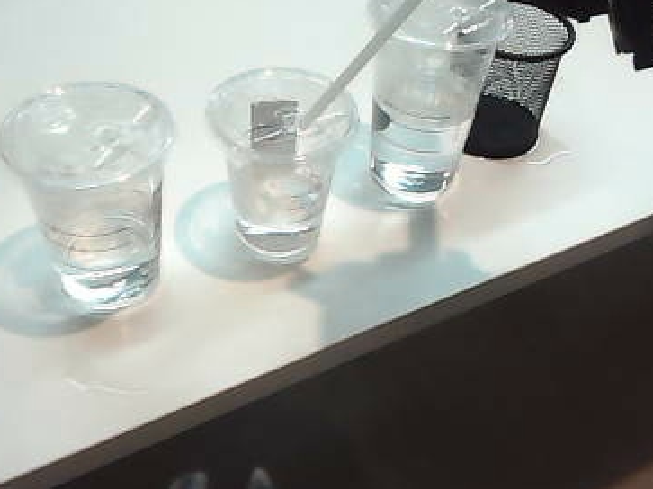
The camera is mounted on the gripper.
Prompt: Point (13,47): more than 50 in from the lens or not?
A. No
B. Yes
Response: A

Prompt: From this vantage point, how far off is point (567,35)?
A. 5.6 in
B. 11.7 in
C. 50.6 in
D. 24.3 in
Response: D

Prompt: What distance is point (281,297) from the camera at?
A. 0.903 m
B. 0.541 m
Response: B

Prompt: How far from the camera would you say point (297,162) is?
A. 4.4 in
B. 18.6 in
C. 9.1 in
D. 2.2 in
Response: B

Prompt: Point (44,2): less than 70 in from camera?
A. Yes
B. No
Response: A

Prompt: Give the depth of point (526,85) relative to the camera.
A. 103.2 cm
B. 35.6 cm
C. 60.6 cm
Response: C

